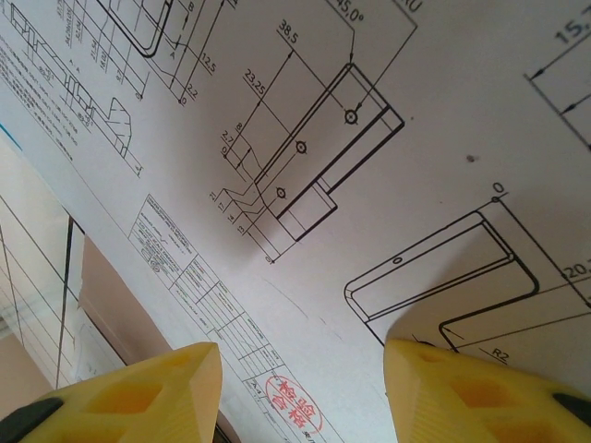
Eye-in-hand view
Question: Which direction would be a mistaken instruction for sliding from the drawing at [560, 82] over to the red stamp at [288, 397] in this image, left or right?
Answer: right

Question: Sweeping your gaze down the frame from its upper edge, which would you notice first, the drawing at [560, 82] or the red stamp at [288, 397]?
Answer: the drawing

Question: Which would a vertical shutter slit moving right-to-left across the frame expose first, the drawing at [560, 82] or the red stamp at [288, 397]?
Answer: the drawing

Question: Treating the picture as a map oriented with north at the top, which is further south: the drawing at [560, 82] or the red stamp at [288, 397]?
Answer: the red stamp

